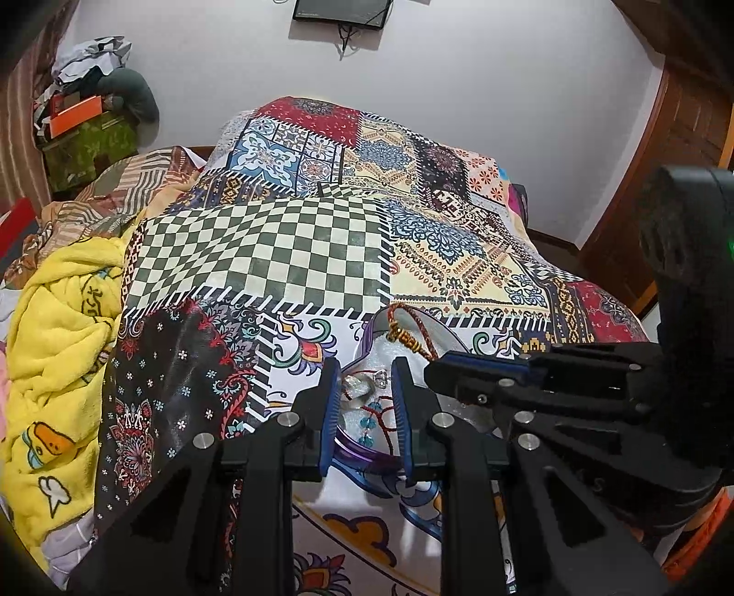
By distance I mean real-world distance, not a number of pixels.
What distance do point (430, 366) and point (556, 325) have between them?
198 mm

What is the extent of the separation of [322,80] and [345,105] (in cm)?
17.4

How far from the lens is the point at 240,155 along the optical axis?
0.396 m

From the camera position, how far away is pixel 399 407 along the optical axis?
0.300 ft

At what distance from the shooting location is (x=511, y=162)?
4.506 ft

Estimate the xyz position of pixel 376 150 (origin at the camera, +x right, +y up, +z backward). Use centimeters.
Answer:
(2.0, 32.7, -57.6)

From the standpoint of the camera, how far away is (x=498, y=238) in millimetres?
546

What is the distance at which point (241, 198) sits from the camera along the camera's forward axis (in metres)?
0.377

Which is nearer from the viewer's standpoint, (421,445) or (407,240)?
(421,445)

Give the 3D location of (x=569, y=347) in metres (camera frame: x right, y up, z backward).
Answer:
(0.116, -0.030, -0.130)

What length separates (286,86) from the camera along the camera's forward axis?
1.013 metres

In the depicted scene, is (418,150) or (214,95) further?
(214,95)

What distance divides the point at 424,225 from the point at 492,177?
548 millimetres

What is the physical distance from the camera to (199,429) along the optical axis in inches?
5.04

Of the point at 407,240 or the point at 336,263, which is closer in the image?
the point at 336,263

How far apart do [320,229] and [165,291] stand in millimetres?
140

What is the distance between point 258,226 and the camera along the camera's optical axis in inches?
8.72
